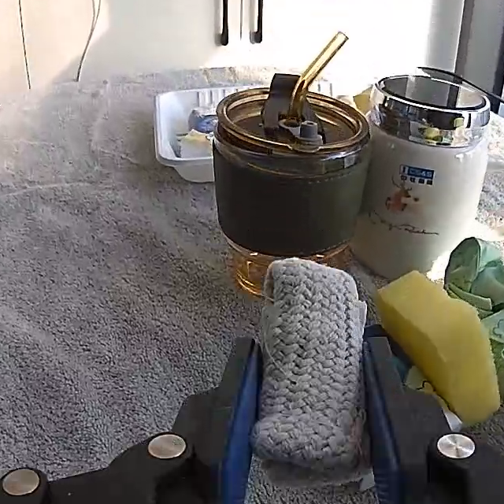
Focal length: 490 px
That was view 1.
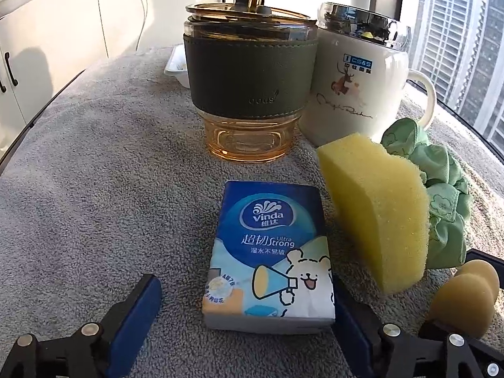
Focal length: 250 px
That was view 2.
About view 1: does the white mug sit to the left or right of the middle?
right
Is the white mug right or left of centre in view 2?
right
